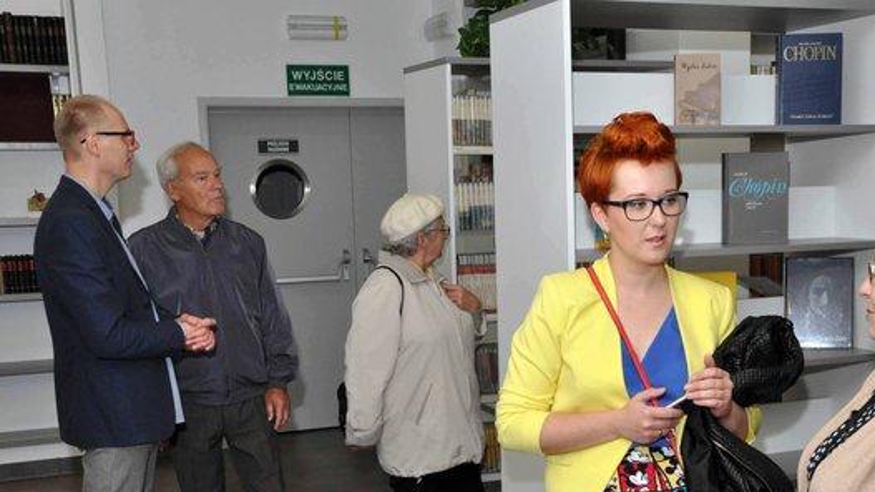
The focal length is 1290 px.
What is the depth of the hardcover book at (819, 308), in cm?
360.0
